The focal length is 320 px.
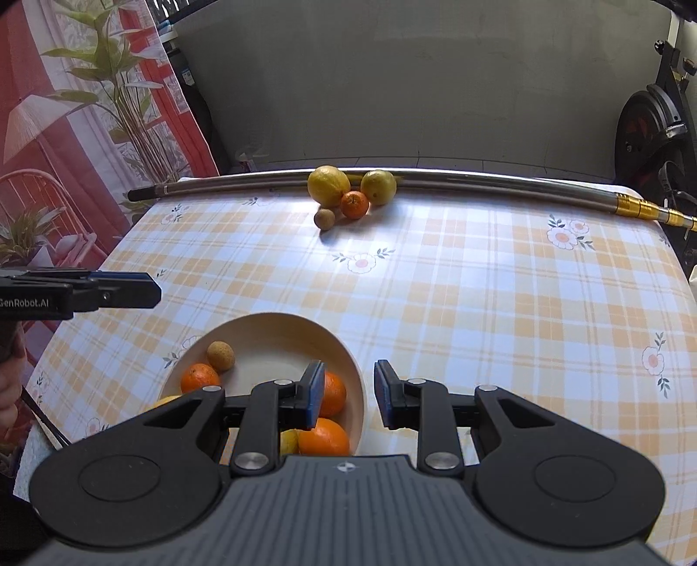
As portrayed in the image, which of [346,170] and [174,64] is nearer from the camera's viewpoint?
[346,170]

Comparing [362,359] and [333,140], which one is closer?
[362,359]

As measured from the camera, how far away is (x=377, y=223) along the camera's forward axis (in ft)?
1.289

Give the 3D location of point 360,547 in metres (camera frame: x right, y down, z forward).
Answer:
(0.002, 0.037, 0.035)

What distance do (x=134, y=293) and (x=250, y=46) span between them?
153.5 cm

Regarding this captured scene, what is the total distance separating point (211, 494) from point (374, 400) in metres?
0.219

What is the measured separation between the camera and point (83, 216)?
0.689 metres

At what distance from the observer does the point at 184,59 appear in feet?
4.025

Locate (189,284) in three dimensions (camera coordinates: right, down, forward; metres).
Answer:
(-0.208, -0.005, 0.397)

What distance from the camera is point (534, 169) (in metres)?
1.188

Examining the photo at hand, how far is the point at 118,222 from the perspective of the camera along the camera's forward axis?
80.5 cm

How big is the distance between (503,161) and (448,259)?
1.223 meters

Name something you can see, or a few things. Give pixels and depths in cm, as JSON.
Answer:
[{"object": "checked tablecloth", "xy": [457, 296], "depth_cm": 29.8}, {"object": "metal pole", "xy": [501, 183], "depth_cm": 37.1}, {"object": "fruit bowl", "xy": [279, 335], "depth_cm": 29.7}]

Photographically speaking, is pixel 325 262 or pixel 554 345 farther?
pixel 325 262

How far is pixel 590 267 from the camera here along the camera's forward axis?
0.917 ft

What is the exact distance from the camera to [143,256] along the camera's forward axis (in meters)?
0.473

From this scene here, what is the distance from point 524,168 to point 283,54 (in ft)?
3.890

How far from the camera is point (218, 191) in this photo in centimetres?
55.0
